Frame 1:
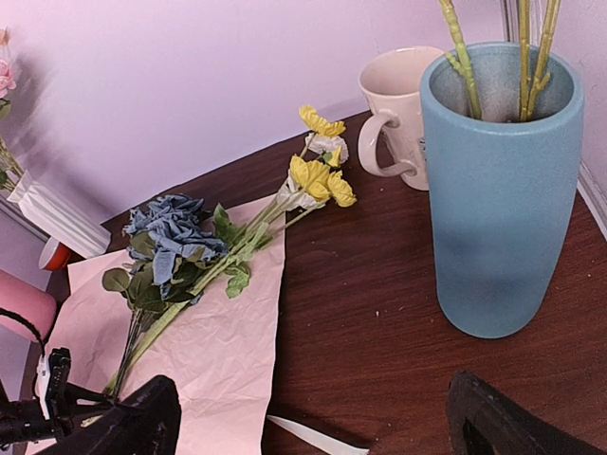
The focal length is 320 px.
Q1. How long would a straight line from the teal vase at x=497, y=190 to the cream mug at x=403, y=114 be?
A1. about 0.170 m

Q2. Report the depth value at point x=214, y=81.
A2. about 0.439 m

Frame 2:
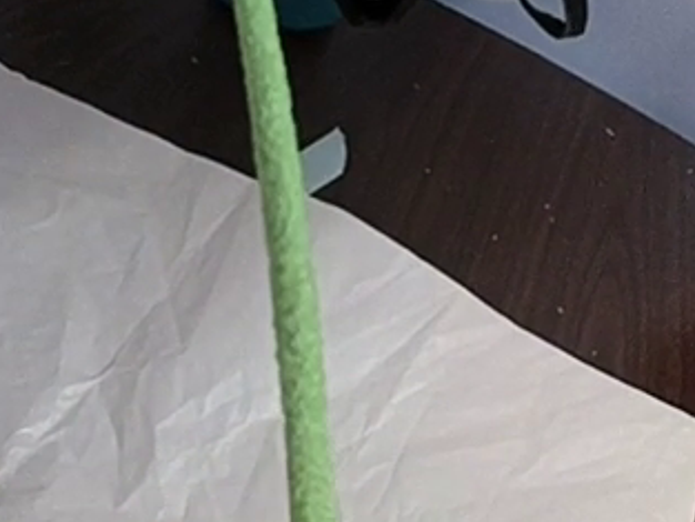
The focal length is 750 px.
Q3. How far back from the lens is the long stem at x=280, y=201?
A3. about 0.104 m

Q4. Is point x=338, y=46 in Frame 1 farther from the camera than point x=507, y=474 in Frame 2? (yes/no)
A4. yes

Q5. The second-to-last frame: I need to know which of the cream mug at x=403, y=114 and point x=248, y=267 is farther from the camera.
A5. point x=248, y=267

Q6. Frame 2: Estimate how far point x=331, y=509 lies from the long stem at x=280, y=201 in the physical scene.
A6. about 0.042 m

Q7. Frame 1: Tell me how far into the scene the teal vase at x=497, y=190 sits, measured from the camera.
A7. about 0.106 m

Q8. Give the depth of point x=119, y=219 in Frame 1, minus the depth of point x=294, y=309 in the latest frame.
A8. 0.541 m

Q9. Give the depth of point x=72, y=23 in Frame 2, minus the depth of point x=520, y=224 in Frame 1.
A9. 0.320 m

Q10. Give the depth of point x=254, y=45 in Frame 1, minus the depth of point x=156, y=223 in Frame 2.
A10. 0.053 m

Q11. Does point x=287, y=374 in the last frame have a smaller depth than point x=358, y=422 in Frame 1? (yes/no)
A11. yes

